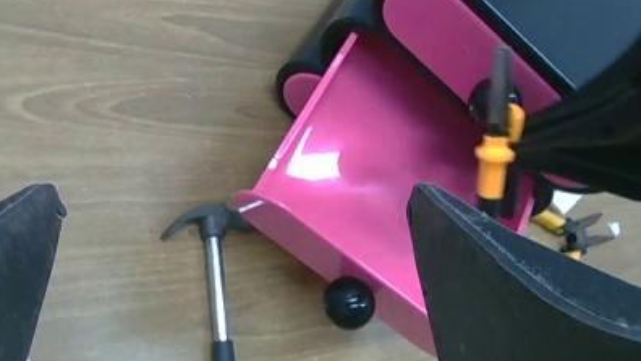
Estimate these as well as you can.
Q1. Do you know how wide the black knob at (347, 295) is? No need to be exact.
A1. 3 cm

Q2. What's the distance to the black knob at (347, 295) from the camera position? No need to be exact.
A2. 36 cm

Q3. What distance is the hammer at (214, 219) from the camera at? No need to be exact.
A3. 41 cm

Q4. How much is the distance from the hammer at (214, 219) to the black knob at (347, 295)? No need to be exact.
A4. 10 cm

